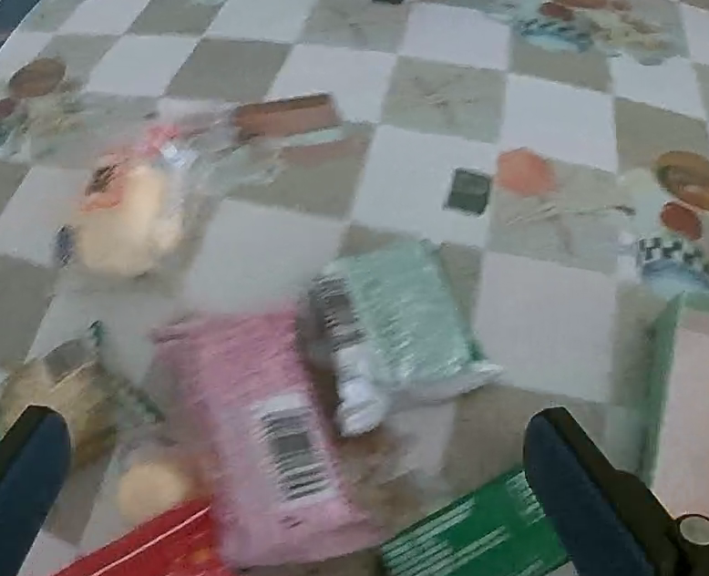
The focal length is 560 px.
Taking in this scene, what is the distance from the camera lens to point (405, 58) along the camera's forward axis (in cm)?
31.9

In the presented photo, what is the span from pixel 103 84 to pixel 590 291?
0.32 m

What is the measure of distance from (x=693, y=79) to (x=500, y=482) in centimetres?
29.3

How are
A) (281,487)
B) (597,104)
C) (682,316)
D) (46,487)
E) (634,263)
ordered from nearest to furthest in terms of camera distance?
(46,487)
(281,487)
(682,316)
(634,263)
(597,104)

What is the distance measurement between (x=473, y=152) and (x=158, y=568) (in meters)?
0.24

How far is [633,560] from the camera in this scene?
2.73 inches

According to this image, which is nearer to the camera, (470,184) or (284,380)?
(284,380)

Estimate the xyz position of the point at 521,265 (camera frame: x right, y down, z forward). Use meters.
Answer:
(0.078, -0.010, 0.254)

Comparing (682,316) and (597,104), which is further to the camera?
(597,104)

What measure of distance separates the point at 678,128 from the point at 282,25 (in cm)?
26.2

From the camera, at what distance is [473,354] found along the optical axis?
21.6cm

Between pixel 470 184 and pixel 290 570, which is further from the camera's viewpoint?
pixel 470 184

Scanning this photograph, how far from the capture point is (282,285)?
0.26 meters

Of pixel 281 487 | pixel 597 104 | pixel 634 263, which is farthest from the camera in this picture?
pixel 597 104

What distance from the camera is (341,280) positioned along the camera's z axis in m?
0.23

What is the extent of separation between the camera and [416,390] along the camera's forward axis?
0.21 metres

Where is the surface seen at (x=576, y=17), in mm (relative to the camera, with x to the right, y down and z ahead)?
(159, -183, 336)

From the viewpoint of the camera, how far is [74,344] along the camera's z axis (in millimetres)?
226

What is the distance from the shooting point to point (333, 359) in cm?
21.6

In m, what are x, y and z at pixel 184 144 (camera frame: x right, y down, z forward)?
(-0.095, -0.080, 0.297)

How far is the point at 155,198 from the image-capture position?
0.24m

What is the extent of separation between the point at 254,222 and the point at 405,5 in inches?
7.67

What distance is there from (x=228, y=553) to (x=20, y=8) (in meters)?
0.47
